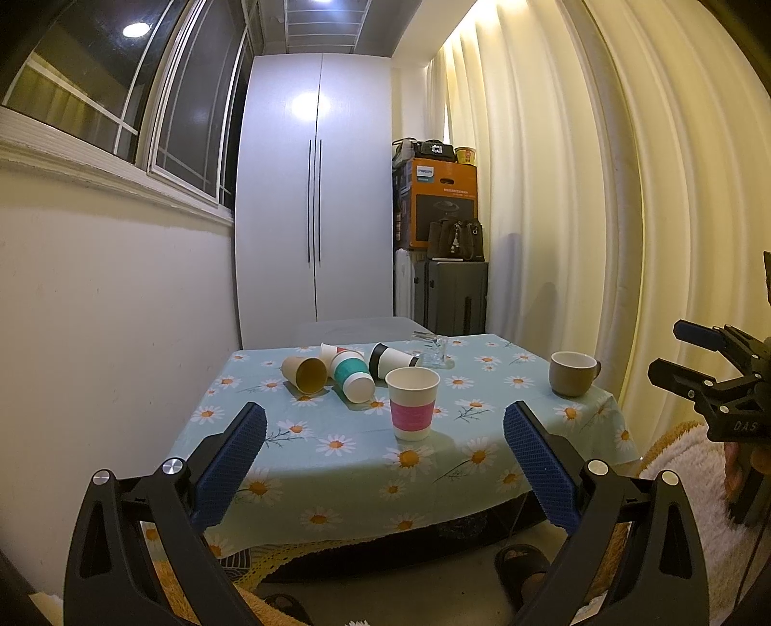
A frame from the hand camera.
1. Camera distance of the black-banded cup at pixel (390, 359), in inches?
22.8 inches
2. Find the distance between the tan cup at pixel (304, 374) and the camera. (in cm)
53.5 centimetres
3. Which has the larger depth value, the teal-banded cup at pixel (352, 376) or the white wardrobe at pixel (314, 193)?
the white wardrobe
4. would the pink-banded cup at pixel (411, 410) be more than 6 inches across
no
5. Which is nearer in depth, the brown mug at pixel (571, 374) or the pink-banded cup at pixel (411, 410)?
the pink-banded cup
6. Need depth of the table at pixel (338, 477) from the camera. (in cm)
33.5 centimetres
